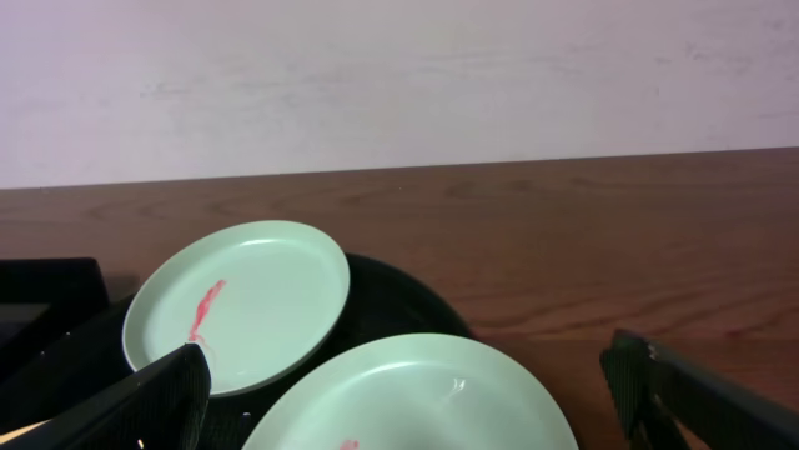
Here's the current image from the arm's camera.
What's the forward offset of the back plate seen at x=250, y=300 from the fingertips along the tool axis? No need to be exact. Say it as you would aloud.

Nine inches.

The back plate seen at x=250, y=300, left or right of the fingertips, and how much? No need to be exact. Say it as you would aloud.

Left by five inches.

